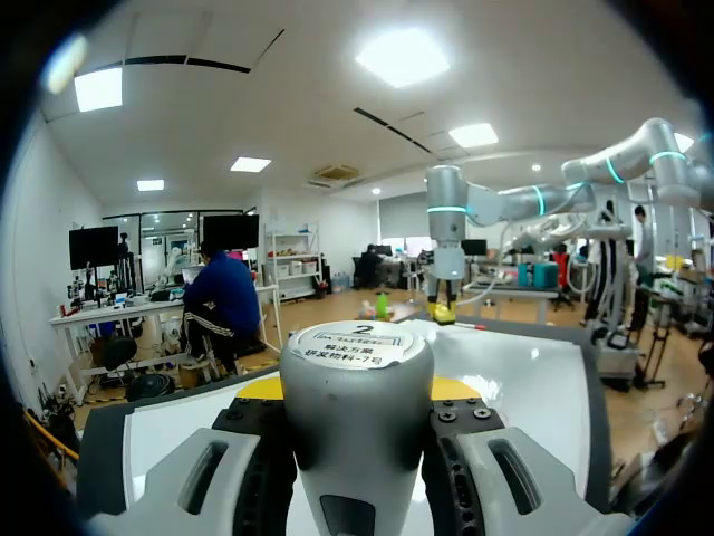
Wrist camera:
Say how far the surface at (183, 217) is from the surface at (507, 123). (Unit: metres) Close to 6.47 m.
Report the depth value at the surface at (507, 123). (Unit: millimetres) That's 2154 mm.
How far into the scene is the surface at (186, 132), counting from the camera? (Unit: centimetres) Roughly 188 cm.
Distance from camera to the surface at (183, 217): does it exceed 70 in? Yes.
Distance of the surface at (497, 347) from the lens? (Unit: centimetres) That's 52 cm.
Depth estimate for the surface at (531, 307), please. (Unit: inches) It's about 118 in away.
